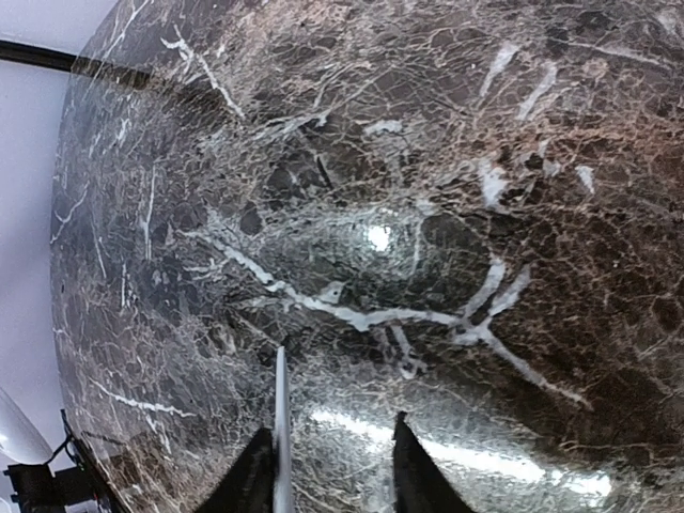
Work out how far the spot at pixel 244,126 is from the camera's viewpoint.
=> 7.1 inches.
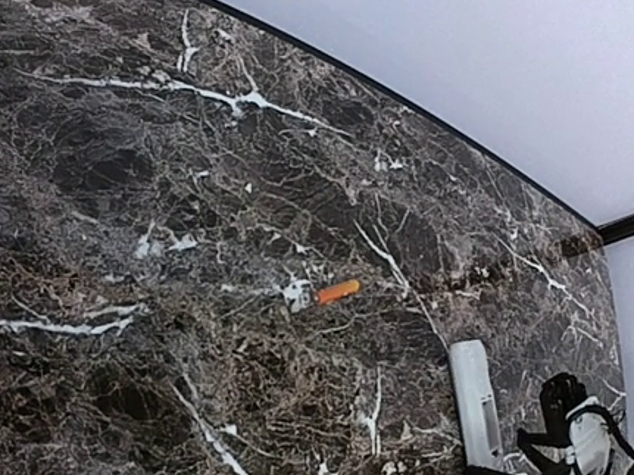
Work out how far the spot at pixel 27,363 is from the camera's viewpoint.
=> 9.3 inches.
